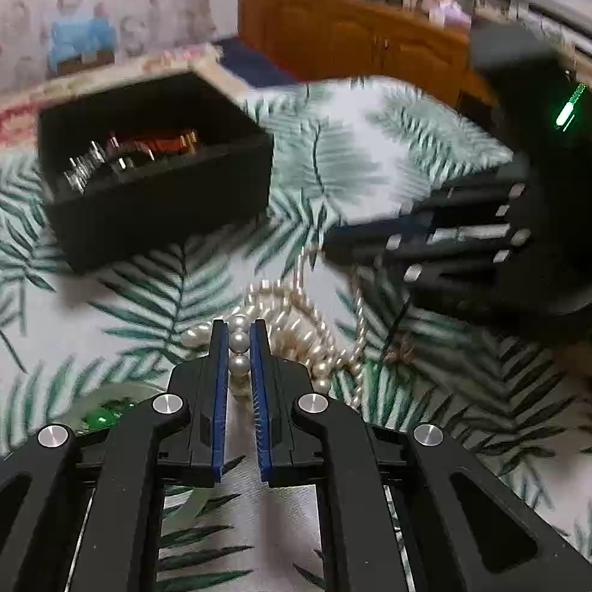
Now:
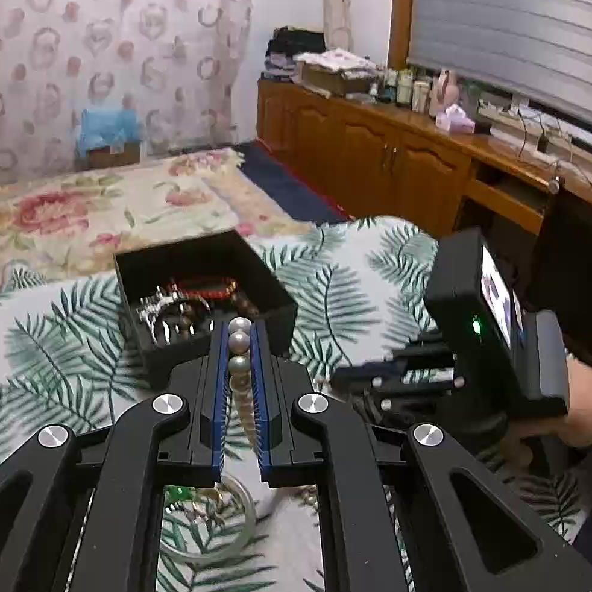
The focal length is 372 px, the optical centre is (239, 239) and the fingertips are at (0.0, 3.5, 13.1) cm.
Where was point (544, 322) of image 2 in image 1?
out of view
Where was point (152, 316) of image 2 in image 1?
[84, 179]
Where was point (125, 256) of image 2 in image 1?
[53, 110]
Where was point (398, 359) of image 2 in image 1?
[421, 212]
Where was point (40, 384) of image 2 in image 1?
out of view
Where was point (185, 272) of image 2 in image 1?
[131, 128]
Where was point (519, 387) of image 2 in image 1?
out of view
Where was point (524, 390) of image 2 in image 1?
out of view
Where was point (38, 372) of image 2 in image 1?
out of view
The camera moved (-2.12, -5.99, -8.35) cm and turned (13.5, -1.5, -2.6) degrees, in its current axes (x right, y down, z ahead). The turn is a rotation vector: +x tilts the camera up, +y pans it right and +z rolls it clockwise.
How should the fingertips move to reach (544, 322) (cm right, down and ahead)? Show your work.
In image 1: out of view, so can't triangulate
Estimated depth ≈ 18.8 cm
Right of the camera ≈ 21.1 cm
Down from the camera ≈ 5.8 cm
Offset = (right, down, depth) − fingertips = (21.1, 5.8, 18.8) − (0.0, 3.5, 13.1) = (21.1, 2.3, 5.7) cm
Between the fingers? no
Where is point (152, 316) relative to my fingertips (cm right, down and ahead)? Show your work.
In image 1: (84, 179)
Lens distortion: too large to triangulate
Estimated depth ≈ 32.9 cm
Right of the camera ≈ -8.0 cm
Down from the camera ≈ 7.0 cm
Offset = (right, down, depth) − fingertips = (-8.0, 7.0, 32.9) − (0.0, 3.5, 13.1) = (-8.0, 3.5, 19.8) cm
Between the fingers? no
